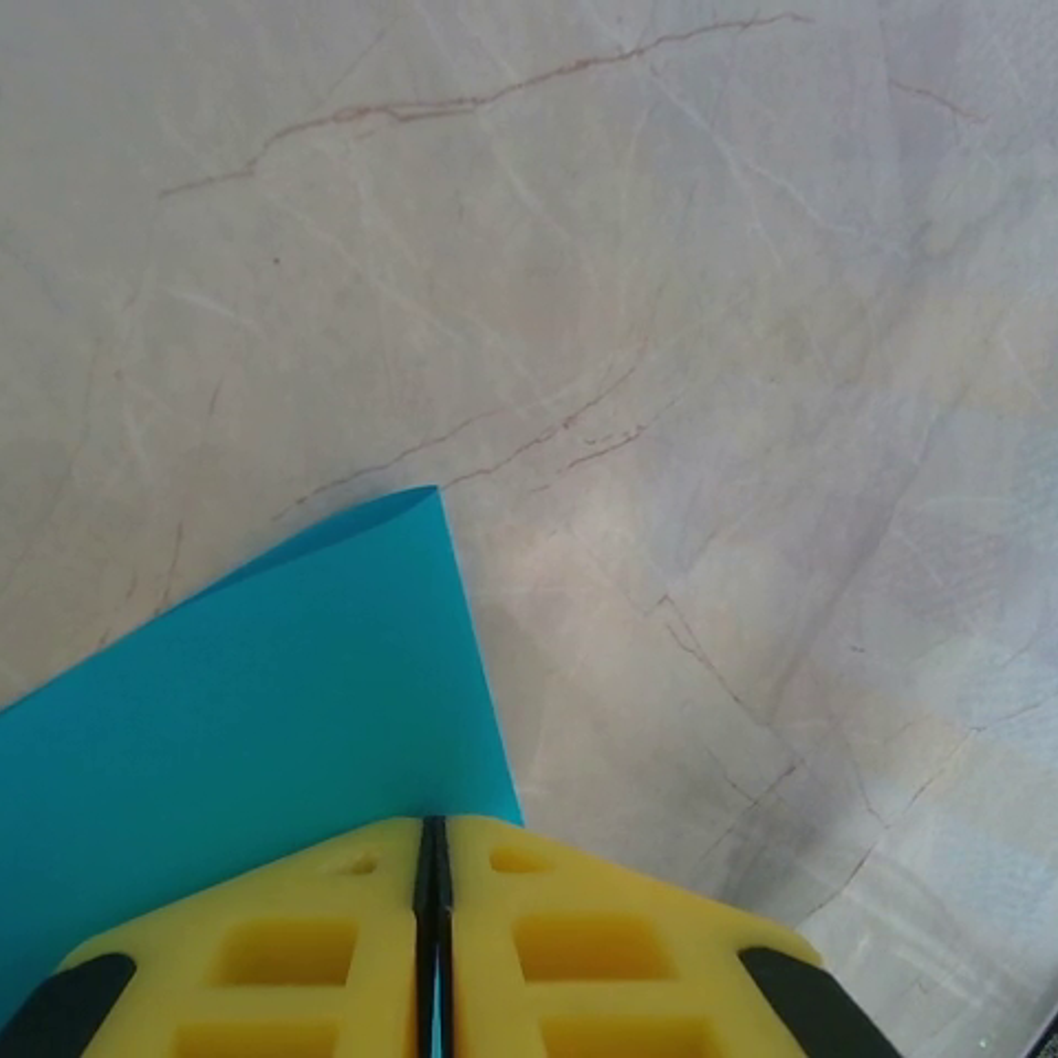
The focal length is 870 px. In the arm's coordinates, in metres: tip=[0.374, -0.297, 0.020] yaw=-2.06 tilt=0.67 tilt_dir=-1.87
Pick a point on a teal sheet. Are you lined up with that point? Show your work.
Teal sheet: pixel (307, 704)
Going straight down, the gripper lands at: (424, 853)
Gap right in the picture ≈ -0.014 m
Gap up in the picture ≈ 0.024 m
Picture right, in the arm's axes = (cos(yaw), sin(yaw)) = (cos(-2.06), sin(-2.06)) = (-0.470, -0.883)
Picture up, in the arm's axes = (-sin(yaw), cos(yaw)) = (0.883, -0.470)
Move = gap right × picture right + gap up × picture up = -0.014 × (-0.470, -0.883) + 0.024 × (0.883, -0.470) = (0.028, 0.001) m
New position = tip + move = (0.374, -0.297) + (0.028, 0.001) = (0.402, -0.296) m
Length of the move = √(0.028² + 0.001²) = 0.028 m
Lined up (within 0.02 m)? 0.028 ≥ 0.02, so no
